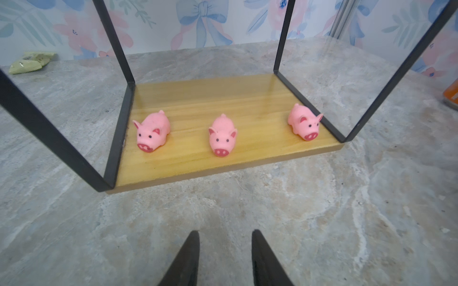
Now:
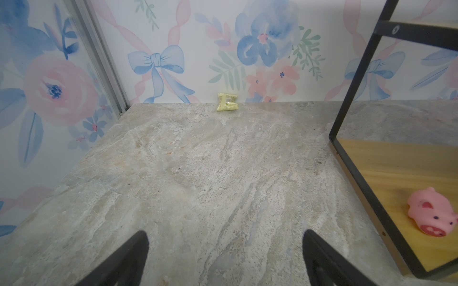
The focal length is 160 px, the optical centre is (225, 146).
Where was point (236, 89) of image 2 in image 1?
[49, 45]
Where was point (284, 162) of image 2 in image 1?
[63, 118]
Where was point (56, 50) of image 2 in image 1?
out of view
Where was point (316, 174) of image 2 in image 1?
[93, 123]
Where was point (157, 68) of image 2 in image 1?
out of view
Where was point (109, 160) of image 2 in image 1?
out of view
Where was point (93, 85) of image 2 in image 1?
out of view
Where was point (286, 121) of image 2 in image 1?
[103, 75]
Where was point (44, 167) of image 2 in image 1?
out of view
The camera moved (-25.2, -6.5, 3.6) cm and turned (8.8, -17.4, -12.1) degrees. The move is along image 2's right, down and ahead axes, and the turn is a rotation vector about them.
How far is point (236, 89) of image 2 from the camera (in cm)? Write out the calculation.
Same point in image 1: (49, 45)
Lens distortion: small, but non-square pixels can throw off triangulation
Depth ≈ 45.5 cm
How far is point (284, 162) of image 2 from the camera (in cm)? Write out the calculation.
Same point in image 1: (63, 118)
Lens distortion: small
With the camera's turn undone = (63, 118) rotated by (-8.8, 17.4, 12.1) degrees = (147, 124)
Shift in x = 147 - 284 = -137 px
Pixels from centre = 147 - 225 = -78 px
Depth = (focal length * move right - pixels from centre * move ahead) / shift = (160 * (-25.2) - (-78) * 3.6) / (-137) = (-4032 - (-280.8)) / (-137) = -3751.2 / (-137) = 27.4 cm
